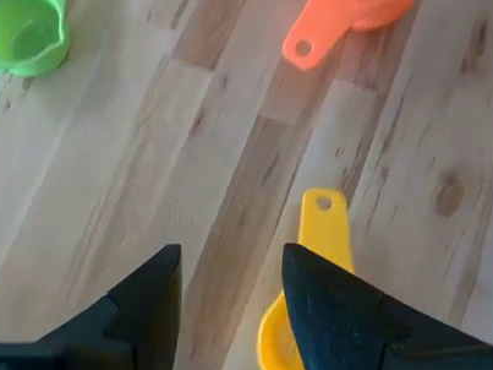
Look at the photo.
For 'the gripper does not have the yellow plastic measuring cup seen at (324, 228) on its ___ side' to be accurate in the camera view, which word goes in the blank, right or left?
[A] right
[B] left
[B]
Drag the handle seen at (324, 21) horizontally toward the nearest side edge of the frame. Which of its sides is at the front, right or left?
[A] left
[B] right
[B]
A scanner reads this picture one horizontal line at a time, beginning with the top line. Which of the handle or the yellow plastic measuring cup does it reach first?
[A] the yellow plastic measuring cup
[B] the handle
[B]
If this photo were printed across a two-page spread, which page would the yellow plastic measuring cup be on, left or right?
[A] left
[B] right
[B]
